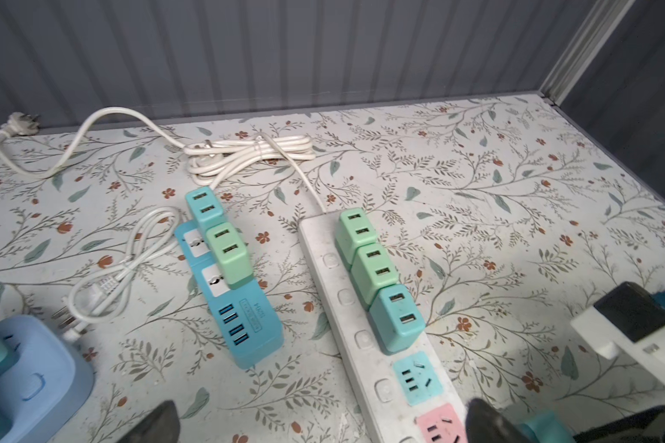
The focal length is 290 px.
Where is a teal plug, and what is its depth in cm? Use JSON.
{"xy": [396, 320], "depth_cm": 22.4}
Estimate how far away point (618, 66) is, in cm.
54.0
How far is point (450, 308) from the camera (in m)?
0.319
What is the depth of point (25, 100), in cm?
42.6
